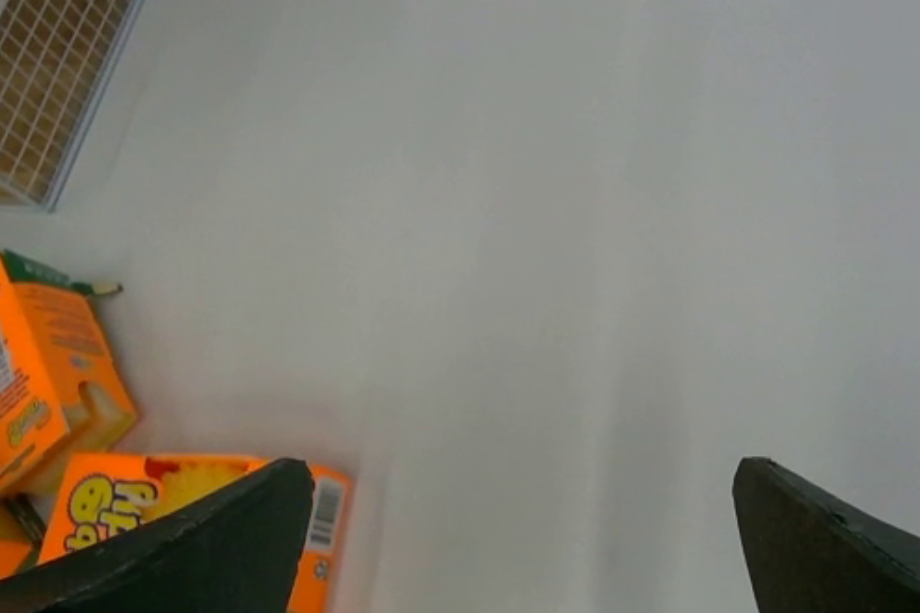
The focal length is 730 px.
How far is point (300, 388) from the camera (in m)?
0.399
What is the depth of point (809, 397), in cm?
34.4
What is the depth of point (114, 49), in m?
0.523
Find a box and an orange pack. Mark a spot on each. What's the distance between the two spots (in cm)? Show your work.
Box: at (34, 394), depth ≈ 36.7 cm
Orange pack: at (112, 492), depth ≈ 35.1 cm
Gap across the image ≈ 6.8 cm
Depth gap = 36.7 - 35.1 = 1.6 cm
Distance = sqrt(gap across the image^2 + depth gap^2) = sqrt(6.8^2 + 1.6^2) = 7.0 cm
